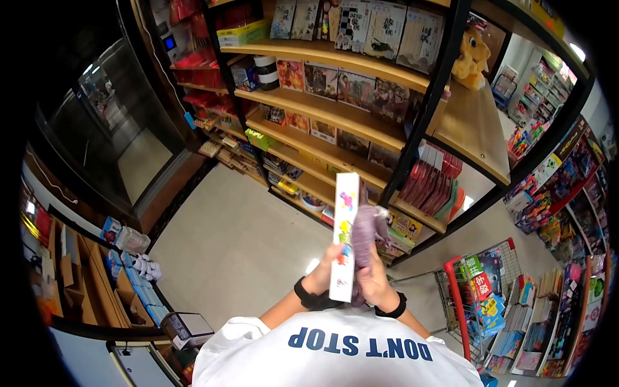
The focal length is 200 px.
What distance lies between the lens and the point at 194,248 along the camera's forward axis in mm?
1344

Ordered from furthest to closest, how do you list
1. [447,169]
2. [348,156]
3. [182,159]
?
[182,159]
[348,156]
[447,169]

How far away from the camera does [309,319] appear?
275 millimetres

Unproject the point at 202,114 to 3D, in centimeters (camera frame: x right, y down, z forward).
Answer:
(-100.1, -74.1, 130.6)

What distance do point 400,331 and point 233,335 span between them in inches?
11.54

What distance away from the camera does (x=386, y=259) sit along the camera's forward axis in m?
1.319

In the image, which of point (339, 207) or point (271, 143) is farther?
point (271, 143)

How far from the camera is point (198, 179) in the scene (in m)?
1.741

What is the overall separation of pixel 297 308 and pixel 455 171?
0.766 metres

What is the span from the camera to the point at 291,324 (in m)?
0.260

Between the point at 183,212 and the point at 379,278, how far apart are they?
1.848 m

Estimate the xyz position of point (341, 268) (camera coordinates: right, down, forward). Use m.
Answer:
(0.029, 0.100, 0.292)

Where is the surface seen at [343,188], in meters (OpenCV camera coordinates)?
(0.034, -0.025, 0.312)

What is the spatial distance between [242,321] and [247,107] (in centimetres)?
111.3

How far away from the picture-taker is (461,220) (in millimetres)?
547

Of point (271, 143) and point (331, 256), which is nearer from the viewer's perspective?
point (331, 256)

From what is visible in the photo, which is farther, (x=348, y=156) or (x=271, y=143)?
(x=271, y=143)

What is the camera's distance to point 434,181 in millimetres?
577

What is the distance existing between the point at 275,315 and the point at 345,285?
0.167 metres

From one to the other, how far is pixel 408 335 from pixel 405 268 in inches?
52.17

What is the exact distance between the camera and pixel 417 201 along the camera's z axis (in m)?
0.664

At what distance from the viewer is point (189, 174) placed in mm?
1768

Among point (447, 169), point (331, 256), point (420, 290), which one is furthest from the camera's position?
point (420, 290)
